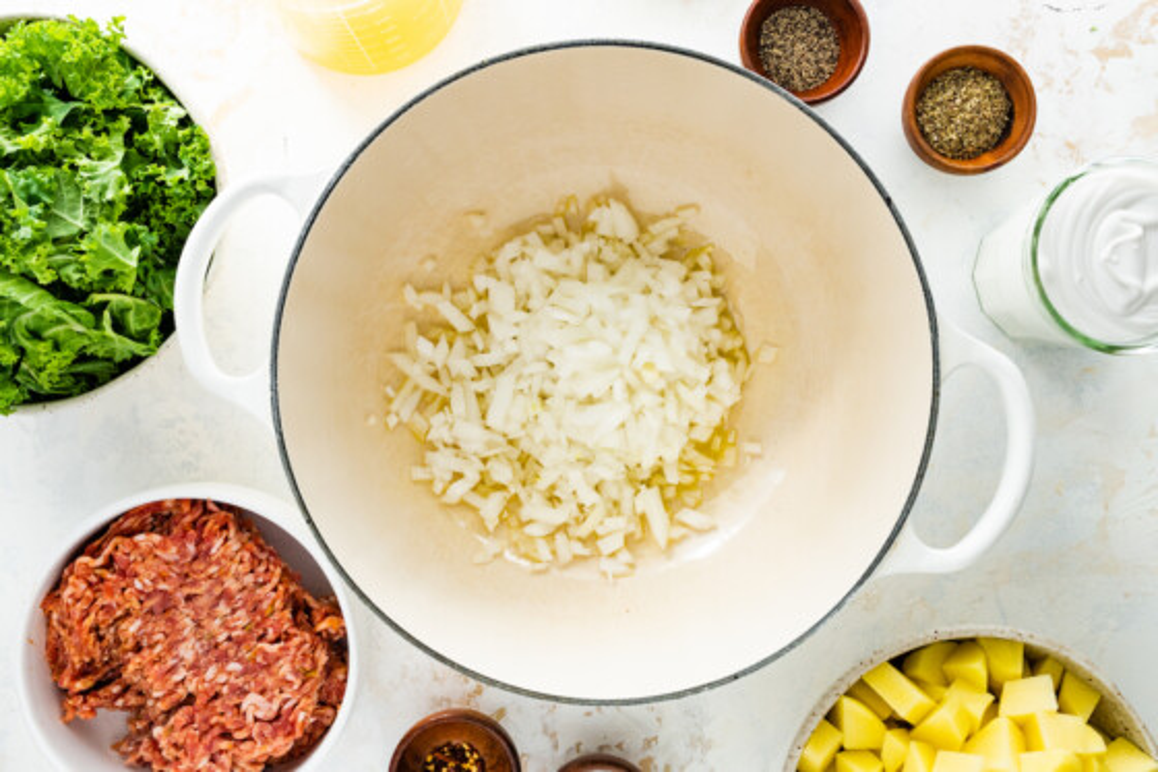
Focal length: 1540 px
how far away is the white bowl of ground meat near (187, 640) from the camera in this shot
Give it in inches.
=> 25.1in
how far away is the diced onion from the camera in this shot
Give it in inches.
=> 25.2in
how far away is the diced yellow potato near (1061, 733) from the camera in this shot
Give it in inches.
=> 24.8in
how far away is the small wooden bowl near (1008, 81) from the camera in this shot
Give it in inches.
=> 25.5in
how far away is the ground spice in wooden bowl near (964, 112) from the camera in this shot
Give it in inches.
=> 25.5in
how far away is the point at (644, 330) from the camera in this shot
Give it in inches.
=> 25.3in
Please tell me the depth of the white enameled pot near (778, 290) as seen from the camera. Give it in inches.
=> 26.0in
Camera-to-point at (1109, 460) range? Give it in inches.
=> 26.4in
